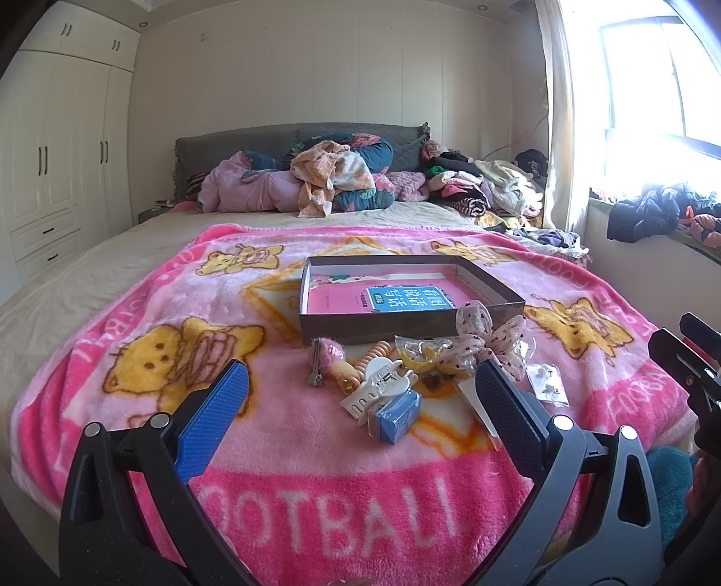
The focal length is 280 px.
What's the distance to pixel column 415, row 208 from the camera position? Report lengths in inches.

58.2 in.

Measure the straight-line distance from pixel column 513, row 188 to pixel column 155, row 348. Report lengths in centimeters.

198.8 cm.

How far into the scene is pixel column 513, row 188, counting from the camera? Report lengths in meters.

1.587 m.

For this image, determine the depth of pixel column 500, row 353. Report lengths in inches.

9.8 in.

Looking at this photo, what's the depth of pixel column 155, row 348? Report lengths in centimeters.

27.9 cm.

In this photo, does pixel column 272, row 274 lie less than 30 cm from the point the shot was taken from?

No.

